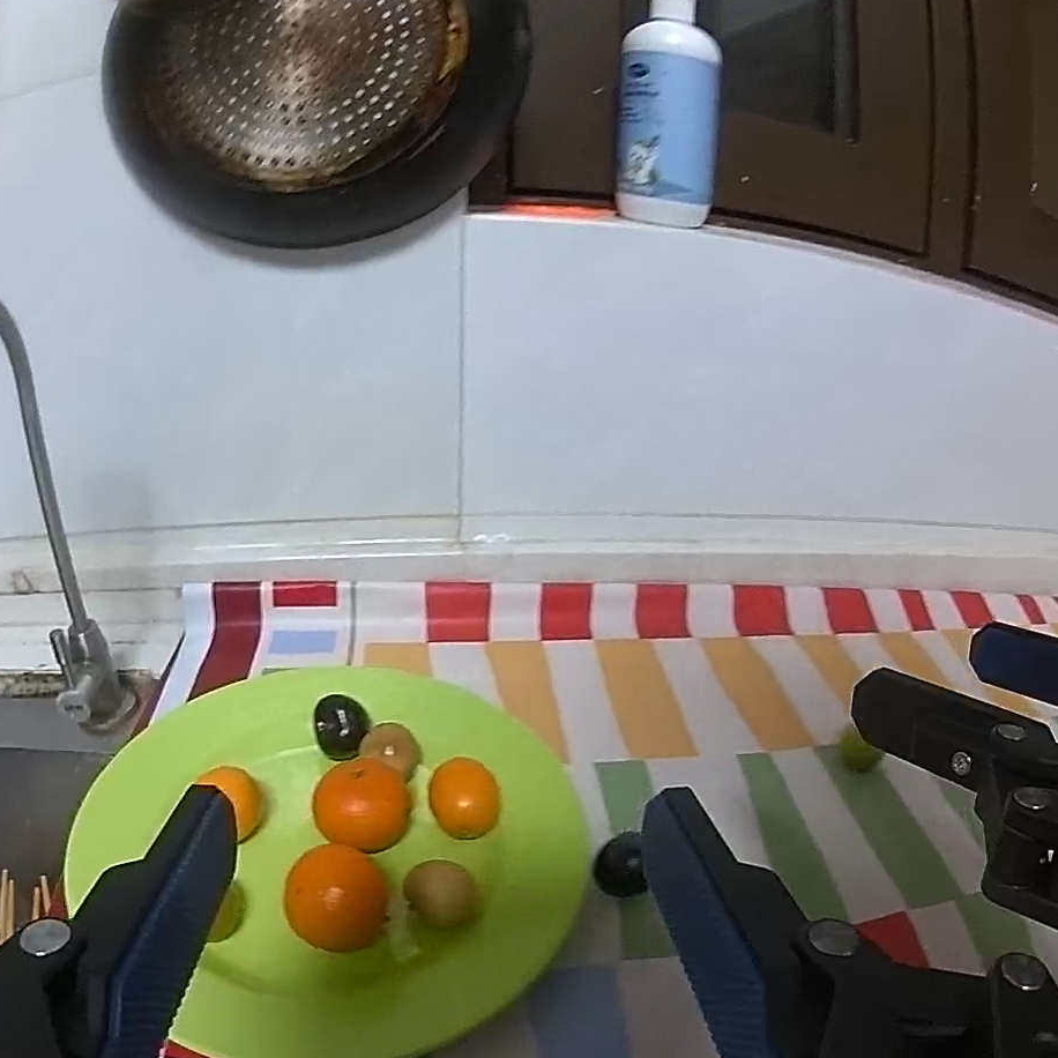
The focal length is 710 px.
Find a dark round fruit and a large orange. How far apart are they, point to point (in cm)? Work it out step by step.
Dark round fruit: pixel (341, 723), depth ≈ 32.7 cm
Large orange: pixel (360, 801), depth ≈ 27.7 cm
Gap in the image plane ≈ 2.8 cm
Depth gap = 32.7 − 27.7 = 5.0 cm
Straight-line distance = √(gap in the image plane² + depth gap²) = √(2.8² + 5.0²) = 5.7 cm
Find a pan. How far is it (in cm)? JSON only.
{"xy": [321, 107], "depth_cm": 27.7}
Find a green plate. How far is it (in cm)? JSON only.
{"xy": [263, 1004], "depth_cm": 21.8}
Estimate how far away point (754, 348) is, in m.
0.391
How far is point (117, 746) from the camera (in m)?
0.376
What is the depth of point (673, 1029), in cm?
21.7
